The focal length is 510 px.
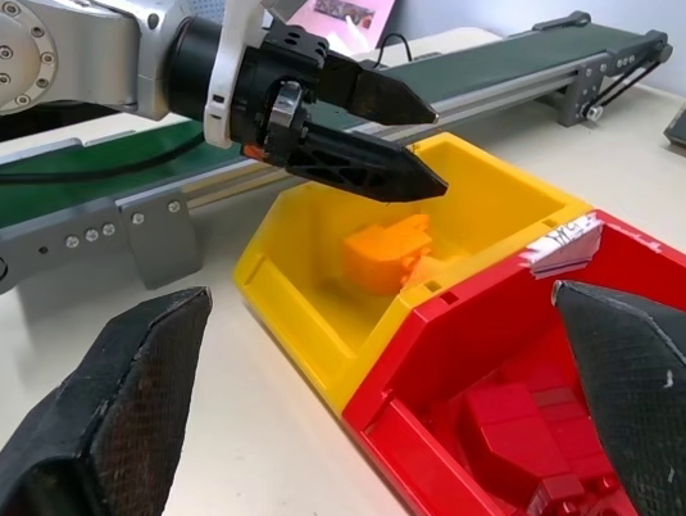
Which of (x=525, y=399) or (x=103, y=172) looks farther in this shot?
(x=103, y=172)

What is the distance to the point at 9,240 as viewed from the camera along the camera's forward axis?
268 mm

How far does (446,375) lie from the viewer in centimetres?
24.4

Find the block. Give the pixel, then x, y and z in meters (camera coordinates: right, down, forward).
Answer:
(389, 252), at (0.029, -0.004, 0.317)

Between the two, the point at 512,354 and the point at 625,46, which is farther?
the point at 625,46

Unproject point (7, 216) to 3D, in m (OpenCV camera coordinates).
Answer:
(-0.195, -0.024, 0.285)

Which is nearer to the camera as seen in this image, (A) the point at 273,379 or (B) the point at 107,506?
(B) the point at 107,506

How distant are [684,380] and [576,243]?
20.0 centimetres

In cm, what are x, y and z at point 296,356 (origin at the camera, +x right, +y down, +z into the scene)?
(-2.4, 5.1, 26.4)

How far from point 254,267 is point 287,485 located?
0.12 metres

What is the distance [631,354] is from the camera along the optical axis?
0.258ft

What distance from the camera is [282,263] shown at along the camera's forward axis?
0.31m

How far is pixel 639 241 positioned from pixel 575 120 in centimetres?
32.1

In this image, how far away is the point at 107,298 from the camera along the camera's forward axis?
336 millimetres

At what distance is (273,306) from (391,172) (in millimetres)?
107

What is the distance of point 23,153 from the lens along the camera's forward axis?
33.9 centimetres

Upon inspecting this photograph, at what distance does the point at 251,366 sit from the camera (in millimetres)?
293

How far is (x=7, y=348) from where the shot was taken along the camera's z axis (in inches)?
11.99
